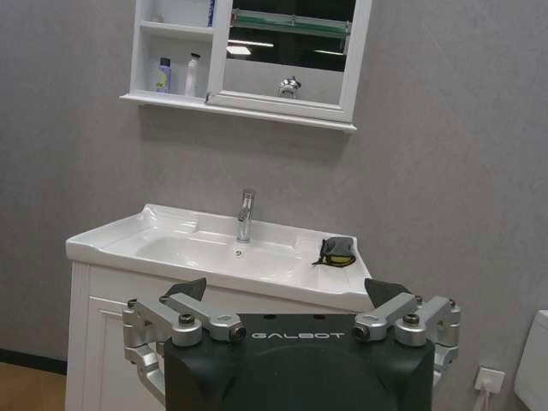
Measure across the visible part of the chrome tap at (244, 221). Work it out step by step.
Actual size: about 19.4 cm
Endpoints: (242, 242), (248, 188)
Size in pixels = sqrt((248 - 242)^2 + (242 - 188)^2) = 54 px
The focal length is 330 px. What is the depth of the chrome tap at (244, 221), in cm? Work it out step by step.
Distance = focal length * actual size / size in pixels = 330 * 19.4 / 54 = 118.6 cm
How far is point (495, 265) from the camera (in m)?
1.156
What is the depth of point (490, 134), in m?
1.099
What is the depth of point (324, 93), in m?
1.084
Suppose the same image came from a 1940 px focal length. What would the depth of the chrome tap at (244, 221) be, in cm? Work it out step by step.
Distance = focal length * actual size / size in pixels = 1940 * 19.4 / 54 = 697.0 cm
